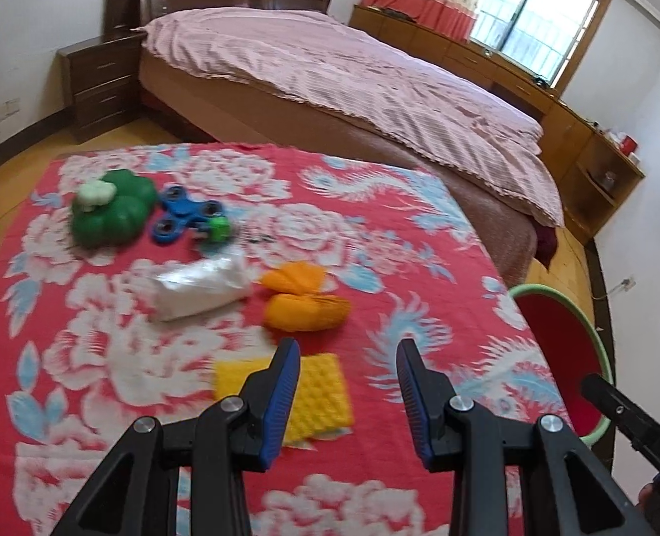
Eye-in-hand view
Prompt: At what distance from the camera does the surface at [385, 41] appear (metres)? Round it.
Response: 2.53 metres.

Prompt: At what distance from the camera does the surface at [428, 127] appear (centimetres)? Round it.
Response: 75 centimetres.

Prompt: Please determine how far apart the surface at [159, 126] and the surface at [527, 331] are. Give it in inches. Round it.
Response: 68 inches.

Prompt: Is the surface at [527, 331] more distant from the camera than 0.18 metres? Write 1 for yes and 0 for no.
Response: 1

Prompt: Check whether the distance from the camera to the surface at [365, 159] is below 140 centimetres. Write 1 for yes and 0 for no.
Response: 1

